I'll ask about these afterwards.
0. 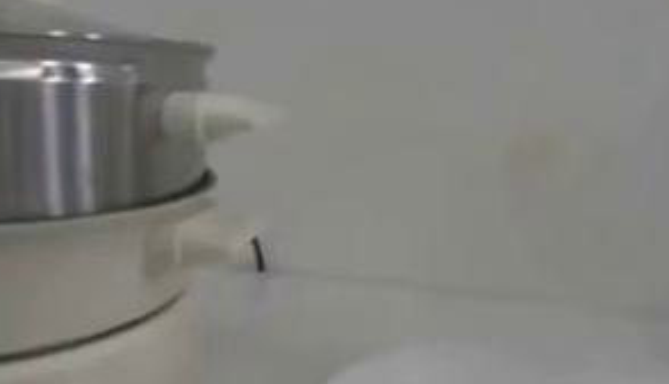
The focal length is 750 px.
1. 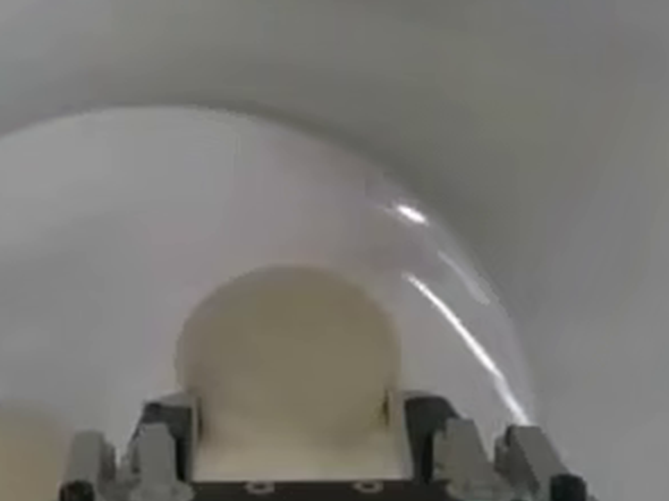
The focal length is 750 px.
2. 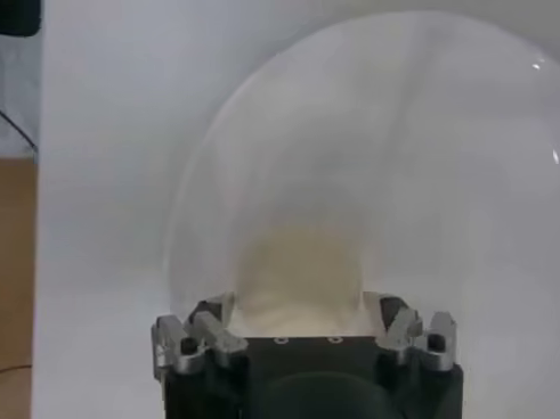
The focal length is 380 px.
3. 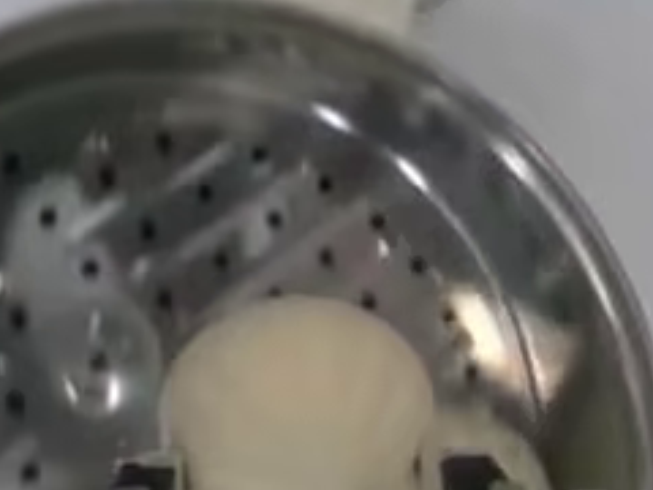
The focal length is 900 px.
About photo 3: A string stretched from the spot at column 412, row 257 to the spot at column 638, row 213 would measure 28.0 cm.
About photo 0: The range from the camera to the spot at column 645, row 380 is 49.6 cm.
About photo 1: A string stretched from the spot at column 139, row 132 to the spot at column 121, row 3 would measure 5.1 cm.
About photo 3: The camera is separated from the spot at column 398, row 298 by 32.1 cm.
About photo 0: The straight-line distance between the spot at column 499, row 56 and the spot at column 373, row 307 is 26.6 cm.
